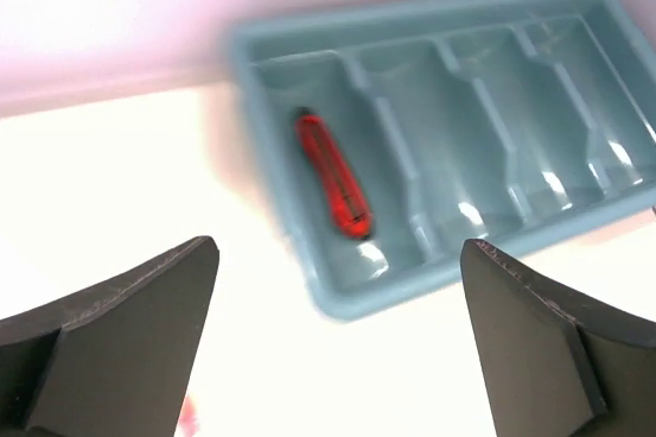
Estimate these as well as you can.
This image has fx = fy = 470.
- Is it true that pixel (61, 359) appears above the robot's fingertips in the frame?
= no
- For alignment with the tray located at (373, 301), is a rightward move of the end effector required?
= yes
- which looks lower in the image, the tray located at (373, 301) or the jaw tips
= the tray located at (373, 301)
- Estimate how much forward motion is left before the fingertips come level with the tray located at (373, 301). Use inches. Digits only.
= 4
